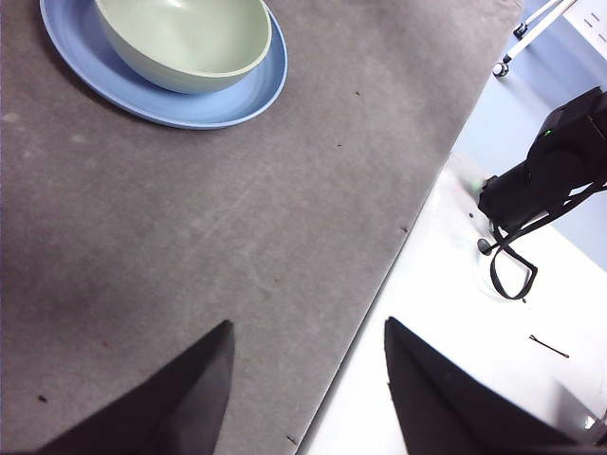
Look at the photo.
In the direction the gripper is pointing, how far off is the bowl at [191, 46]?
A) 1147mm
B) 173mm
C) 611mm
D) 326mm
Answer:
D)
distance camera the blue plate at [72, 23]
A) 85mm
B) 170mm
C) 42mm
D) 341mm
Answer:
D)
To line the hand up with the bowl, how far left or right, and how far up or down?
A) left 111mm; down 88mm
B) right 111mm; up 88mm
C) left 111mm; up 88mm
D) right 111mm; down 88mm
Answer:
C)
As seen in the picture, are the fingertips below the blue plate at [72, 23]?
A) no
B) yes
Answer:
B)
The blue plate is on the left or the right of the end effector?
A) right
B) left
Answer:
B)
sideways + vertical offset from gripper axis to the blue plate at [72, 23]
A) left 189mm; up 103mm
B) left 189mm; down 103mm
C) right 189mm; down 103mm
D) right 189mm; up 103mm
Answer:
A)
